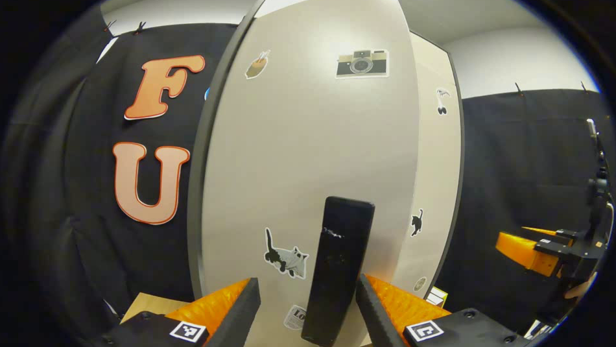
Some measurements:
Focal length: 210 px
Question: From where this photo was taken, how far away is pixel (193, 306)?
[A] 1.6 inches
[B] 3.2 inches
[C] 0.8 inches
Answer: B

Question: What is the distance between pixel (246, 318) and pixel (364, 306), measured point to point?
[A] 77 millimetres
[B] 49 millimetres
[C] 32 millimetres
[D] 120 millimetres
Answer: A

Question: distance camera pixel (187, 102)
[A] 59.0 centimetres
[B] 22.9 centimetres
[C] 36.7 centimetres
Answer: A

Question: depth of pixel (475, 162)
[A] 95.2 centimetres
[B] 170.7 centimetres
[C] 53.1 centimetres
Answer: A

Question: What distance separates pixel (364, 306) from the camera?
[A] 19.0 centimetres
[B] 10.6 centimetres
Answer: B

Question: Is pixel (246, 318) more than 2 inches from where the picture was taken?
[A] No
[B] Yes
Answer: B

